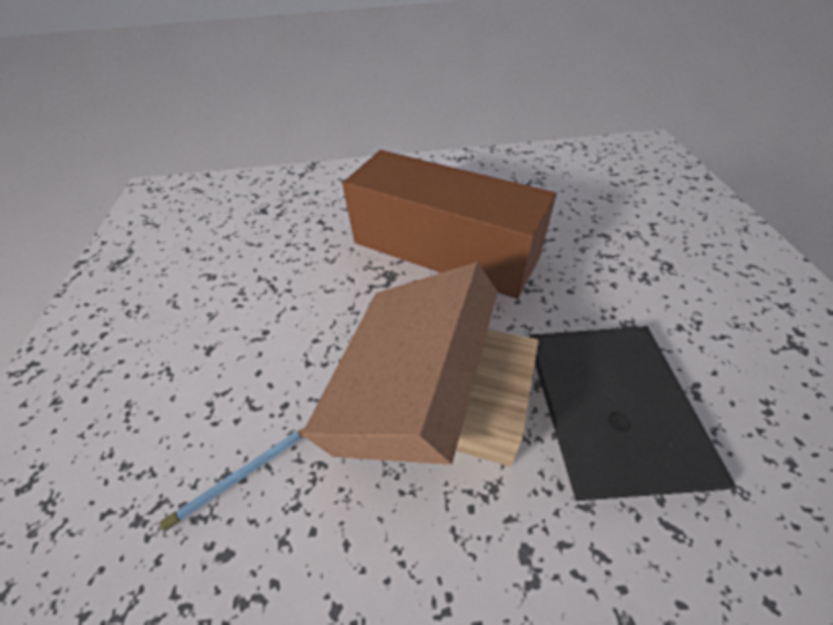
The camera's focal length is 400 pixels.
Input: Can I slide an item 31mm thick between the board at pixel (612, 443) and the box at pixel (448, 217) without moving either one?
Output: yes
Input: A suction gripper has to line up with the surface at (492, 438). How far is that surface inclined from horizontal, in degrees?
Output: approximately 89 deg
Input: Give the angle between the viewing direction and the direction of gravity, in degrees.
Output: approximately 40 deg
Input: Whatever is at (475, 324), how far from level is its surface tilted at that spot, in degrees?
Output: approximately 56 deg
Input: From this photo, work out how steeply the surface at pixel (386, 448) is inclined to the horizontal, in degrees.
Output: approximately 90 deg
